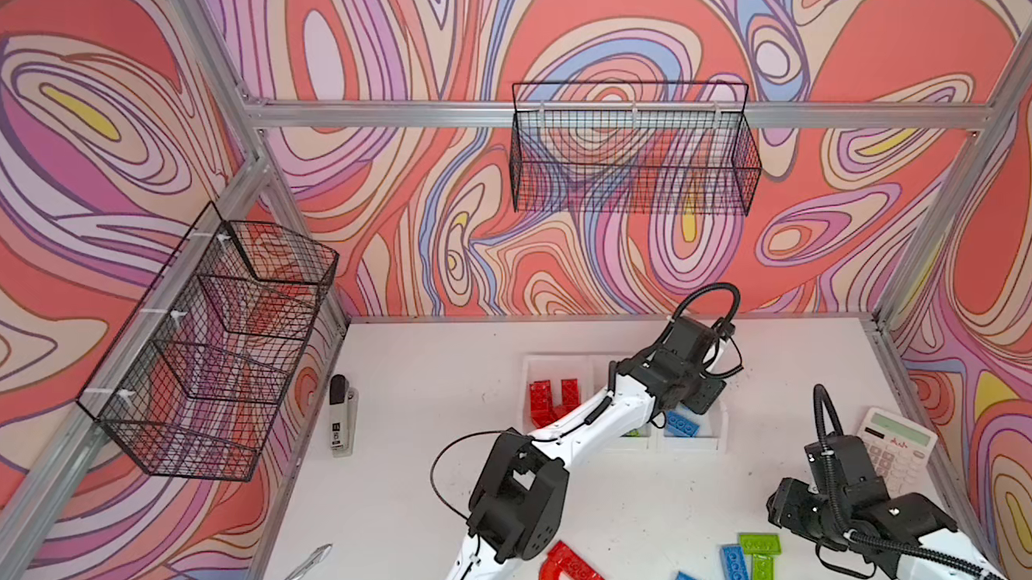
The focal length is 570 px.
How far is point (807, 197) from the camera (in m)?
1.08
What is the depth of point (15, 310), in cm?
55.9
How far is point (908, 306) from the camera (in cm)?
121.0
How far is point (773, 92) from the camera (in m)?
0.94
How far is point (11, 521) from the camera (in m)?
0.54
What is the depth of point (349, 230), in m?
1.11
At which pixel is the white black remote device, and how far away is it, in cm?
(343, 399), 104.1 cm
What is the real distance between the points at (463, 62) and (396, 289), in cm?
49.7
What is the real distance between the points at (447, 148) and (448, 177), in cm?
5.5
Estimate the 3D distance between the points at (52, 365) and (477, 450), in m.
0.45
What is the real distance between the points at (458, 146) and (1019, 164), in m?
0.92
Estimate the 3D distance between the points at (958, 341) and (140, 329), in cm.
127.2
